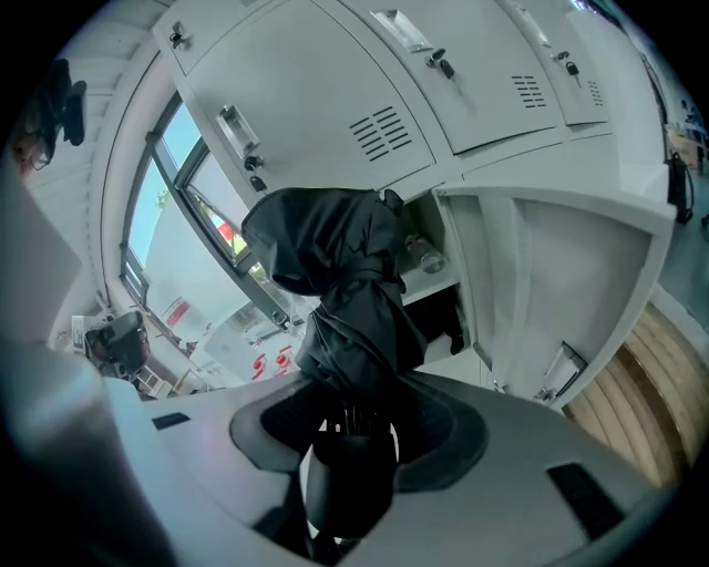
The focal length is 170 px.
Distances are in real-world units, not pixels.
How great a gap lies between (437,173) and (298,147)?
225 mm

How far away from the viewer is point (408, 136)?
0.20m

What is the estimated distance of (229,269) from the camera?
1131 millimetres

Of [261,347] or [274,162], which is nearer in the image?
[274,162]

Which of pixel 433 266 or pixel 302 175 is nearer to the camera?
pixel 302 175

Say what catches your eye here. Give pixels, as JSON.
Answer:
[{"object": "locker shelf", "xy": [438, 288]}]

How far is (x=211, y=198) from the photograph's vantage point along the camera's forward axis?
99.9cm

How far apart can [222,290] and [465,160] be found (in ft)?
5.94

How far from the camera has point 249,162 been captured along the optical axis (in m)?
0.22

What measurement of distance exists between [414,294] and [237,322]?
1.89 metres

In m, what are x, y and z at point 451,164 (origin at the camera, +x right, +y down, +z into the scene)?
(0.152, -0.194, 0.212)

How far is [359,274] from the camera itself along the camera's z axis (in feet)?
0.33

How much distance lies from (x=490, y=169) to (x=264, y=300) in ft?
5.12

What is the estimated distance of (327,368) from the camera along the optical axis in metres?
0.09

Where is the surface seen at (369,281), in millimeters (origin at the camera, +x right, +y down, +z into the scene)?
(8, -2, 97)

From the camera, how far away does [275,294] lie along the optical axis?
4.635 feet

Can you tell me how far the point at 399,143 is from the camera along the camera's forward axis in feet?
0.67

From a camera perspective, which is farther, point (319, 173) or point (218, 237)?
point (218, 237)
